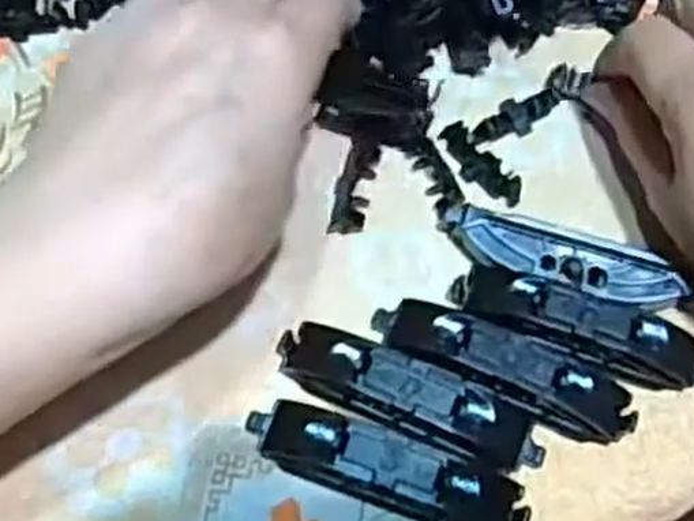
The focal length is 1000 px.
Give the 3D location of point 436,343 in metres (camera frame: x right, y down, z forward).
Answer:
(0.027, 0.024, 0.295)

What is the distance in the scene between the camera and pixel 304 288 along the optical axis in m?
0.316

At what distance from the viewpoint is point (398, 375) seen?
28.9 cm

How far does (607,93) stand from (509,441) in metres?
0.122

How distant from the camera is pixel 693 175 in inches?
10.86

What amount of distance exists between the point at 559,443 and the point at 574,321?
0.037 metres

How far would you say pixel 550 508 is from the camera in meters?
0.293

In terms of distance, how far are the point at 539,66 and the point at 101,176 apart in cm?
18.5

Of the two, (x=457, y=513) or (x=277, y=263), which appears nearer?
(x=457, y=513)

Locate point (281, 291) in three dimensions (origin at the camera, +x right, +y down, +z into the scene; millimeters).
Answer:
(-20, 9, 316)

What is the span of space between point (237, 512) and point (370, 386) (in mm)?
50

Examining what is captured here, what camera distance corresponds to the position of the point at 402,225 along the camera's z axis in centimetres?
32.8

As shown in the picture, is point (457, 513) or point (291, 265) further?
point (291, 265)

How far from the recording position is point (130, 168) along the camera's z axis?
0.235 metres

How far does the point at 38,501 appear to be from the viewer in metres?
0.293

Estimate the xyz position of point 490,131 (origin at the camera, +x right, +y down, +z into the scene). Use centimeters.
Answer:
(4.9, -4.5, 33.8)

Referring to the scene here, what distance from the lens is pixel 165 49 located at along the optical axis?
24.8cm

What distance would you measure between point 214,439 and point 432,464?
0.212 ft

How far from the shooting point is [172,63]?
0.805 feet
